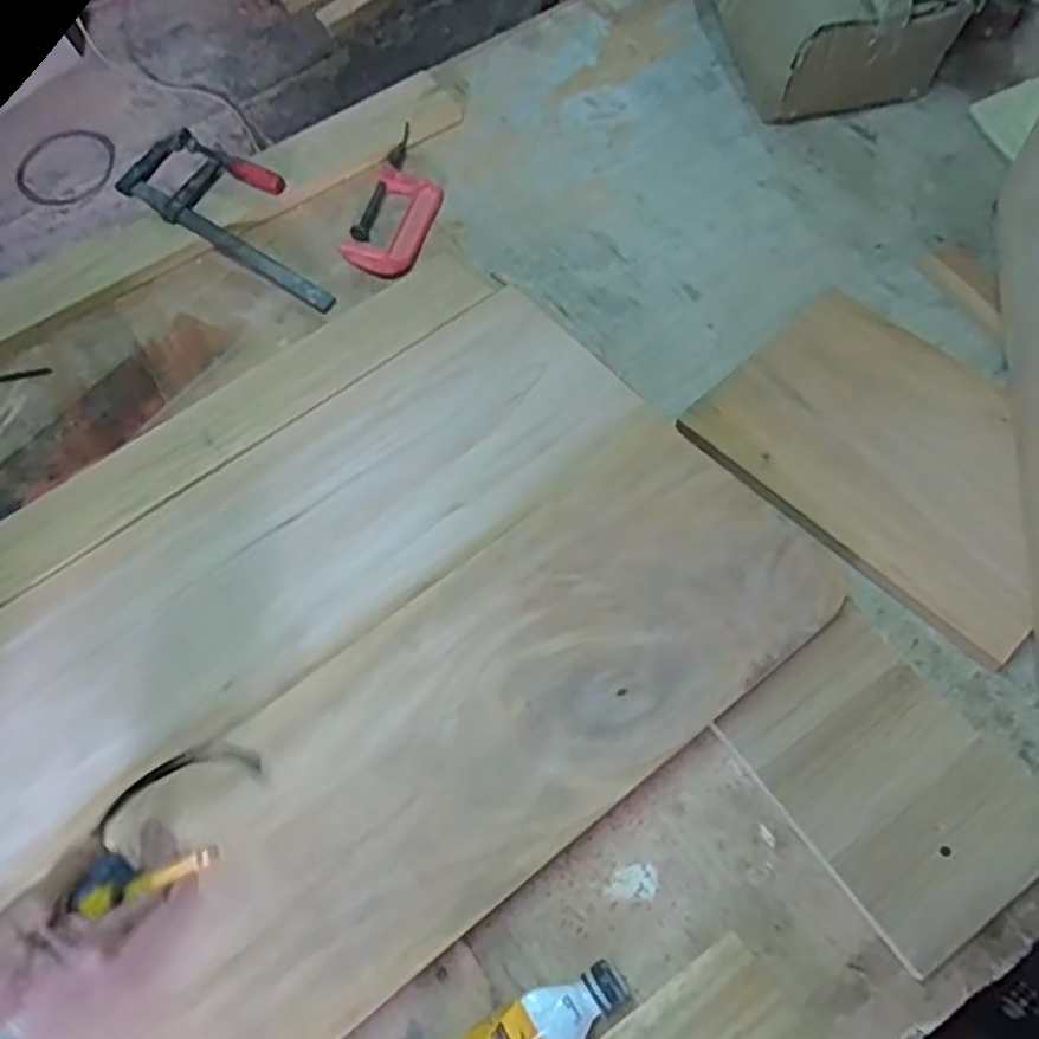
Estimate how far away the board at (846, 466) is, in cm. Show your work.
Opposite edges: (713, 388), (1032, 628)
Actual span ~ 38.7 cm
Apparent span = sqrt((1032 - 713)**2 + (628 - 388)**2) = 399 px
Focal length ~ 820 px
Distance = focal length * actual span / apparent span = 820 * 38.7 / 399 = 79.5 cm
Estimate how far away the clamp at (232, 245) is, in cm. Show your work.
Opposite edges: (121, 177), (335, 303)
Actual span ~ 31.8 cm
Apparent span = sqrt((335 - 121)**2 + (303 - 177)**2) = 248 px
Distance = focal length * actual span / apparent span = 820 * 31.8 / 248 = 105.1 cm
